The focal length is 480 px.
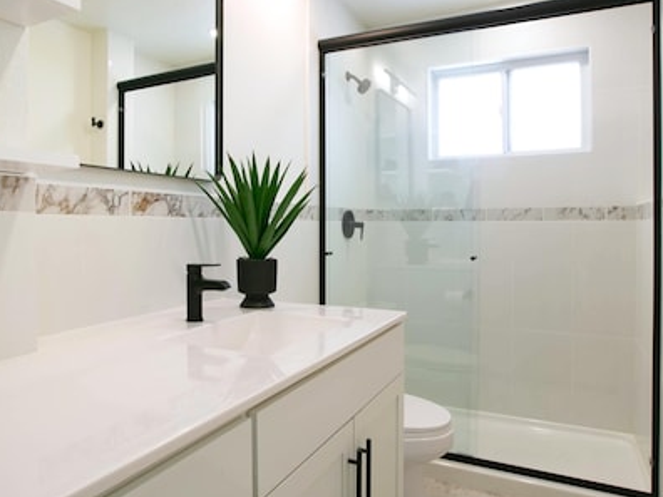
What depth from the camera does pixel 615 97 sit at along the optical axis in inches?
94.8

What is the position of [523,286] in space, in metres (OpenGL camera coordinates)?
(0.99, -0.20, -2.58)

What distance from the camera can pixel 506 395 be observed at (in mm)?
2635

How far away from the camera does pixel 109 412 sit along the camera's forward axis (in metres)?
0.67

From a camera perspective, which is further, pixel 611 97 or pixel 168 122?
pixel 611 97

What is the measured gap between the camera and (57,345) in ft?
3.44

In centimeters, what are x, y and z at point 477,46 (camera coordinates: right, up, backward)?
(72, 101, -238)

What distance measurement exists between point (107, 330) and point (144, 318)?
0.47 feet

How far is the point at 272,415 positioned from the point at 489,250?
79.3 inches

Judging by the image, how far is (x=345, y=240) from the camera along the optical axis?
254 cm

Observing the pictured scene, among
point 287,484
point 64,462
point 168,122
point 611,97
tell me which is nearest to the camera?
point 64,462

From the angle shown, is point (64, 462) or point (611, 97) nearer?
point (64, 462)

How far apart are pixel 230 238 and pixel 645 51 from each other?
1937mm

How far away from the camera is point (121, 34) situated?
4.12ft

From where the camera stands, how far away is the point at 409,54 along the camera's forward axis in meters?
2.45

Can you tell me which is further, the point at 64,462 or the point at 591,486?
the point at 591,486

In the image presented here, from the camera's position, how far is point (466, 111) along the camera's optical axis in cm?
250

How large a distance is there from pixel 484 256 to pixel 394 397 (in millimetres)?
1340

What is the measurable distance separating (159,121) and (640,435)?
2486mm

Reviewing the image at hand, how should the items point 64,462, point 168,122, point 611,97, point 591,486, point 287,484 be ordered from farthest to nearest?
point 611,97 > point 591,486 > point 168,122 > point 287,484 > point 64,462

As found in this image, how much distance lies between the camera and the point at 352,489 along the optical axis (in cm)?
115

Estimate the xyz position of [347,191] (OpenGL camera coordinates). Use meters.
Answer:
(0.08, 0.31, -2.56)

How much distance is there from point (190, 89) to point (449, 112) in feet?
4.87
